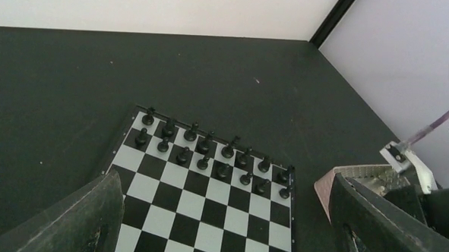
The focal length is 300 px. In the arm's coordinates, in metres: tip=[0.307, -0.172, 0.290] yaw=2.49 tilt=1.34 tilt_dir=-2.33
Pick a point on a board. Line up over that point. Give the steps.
Board: at (191, 218)
Going straight down, the gripper lands: below the picture
Offset right in the picture ≈ 0.062 m
Offset up in the picture ≈ 0.123 m
Picture right, in the arm's axes = (cos(yaw), sin(yaw)) = (cos(2.49), sin(2.49)) = (-0.795, 0.606)
Picture up, in the arm's axes = (-sin(yaw), cos(yaw)) = (-0.606, -0.795)
Move = offset right · picture right + offset up · picture up = 0.062 · (-0.795, 0.606) + 0.123 · (-0.606, -0.795) = (-0.124, -0.060) m
Target = tip + move = (0.307, -0.172) + (-0.124, -0.060) = (0.183, -0.232) m
Distance to move = √((-0.124)² + (-0.060)²) = 0.138 m
Lined up already (within 0.02 m)? 0.138 ≥ 0.02, so no
